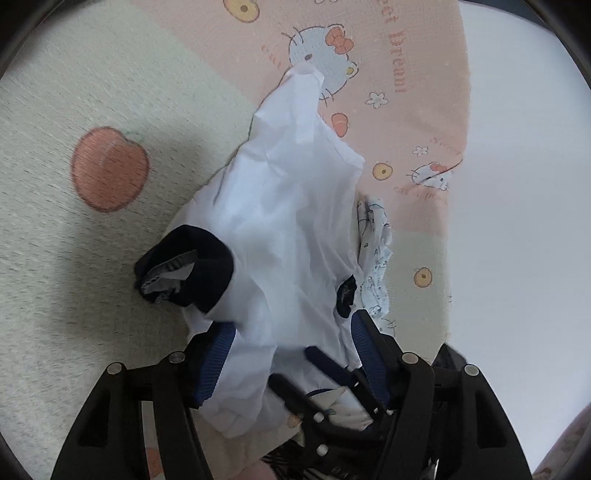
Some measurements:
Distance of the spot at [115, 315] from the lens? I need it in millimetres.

About 95 millimetres from the camera.

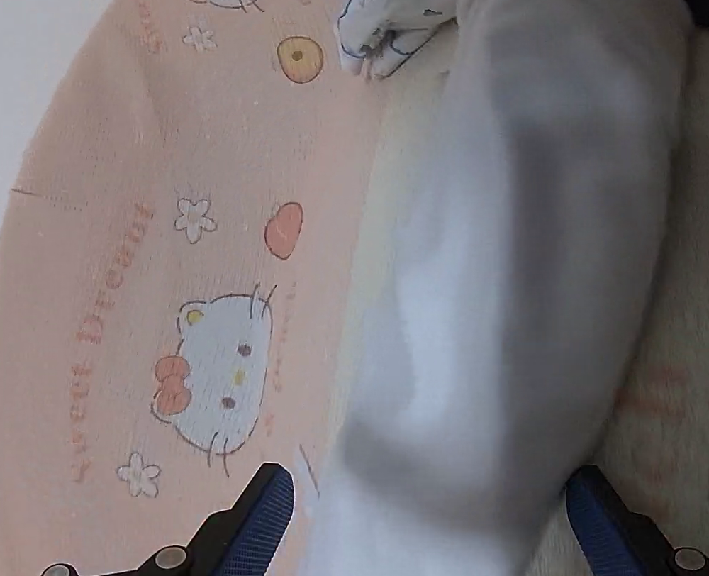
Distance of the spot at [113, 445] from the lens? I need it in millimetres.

About 404 millimetres from the camera.

